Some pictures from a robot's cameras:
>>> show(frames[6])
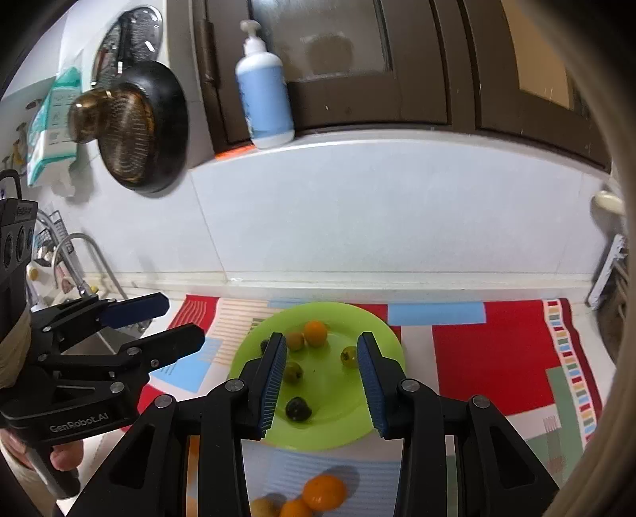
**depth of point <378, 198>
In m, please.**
0.275

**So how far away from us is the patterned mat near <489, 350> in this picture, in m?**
0.259

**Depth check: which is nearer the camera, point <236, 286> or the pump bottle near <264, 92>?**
pump bottle near <264, 92>

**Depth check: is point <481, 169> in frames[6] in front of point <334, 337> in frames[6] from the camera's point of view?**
Yep

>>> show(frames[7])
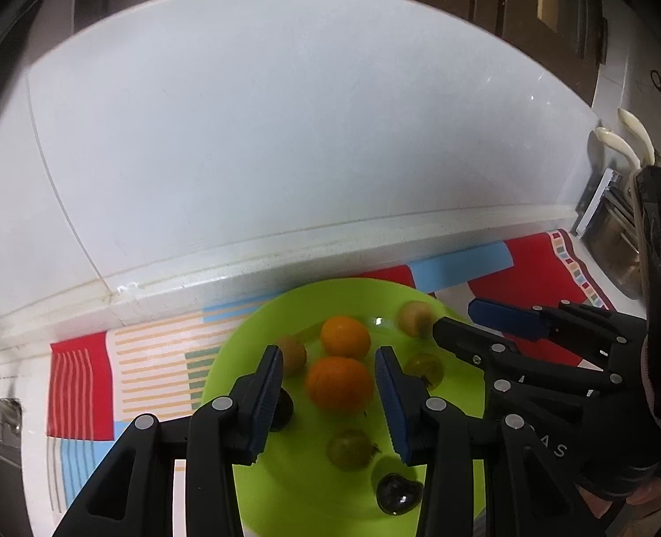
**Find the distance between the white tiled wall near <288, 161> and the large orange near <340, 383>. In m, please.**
0.139

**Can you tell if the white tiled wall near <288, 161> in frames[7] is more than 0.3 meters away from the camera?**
Nope

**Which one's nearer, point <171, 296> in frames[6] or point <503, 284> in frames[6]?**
point <503, 284> in frames[6]

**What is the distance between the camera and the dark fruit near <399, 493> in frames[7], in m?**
0.106

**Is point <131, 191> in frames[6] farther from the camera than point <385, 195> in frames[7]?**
Yep

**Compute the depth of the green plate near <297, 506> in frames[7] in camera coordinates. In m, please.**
0.110

